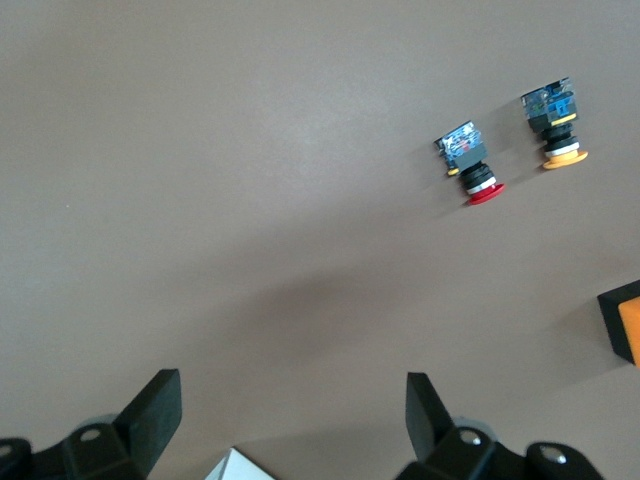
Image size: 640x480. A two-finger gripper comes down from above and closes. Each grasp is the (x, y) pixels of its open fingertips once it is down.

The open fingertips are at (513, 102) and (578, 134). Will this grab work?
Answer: Yes

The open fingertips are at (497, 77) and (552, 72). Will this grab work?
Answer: No

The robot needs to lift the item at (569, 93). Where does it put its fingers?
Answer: [[515, 148], [585, 113]]

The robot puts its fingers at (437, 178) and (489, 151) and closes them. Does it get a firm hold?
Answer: Yes

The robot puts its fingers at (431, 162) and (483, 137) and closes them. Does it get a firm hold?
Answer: Yes

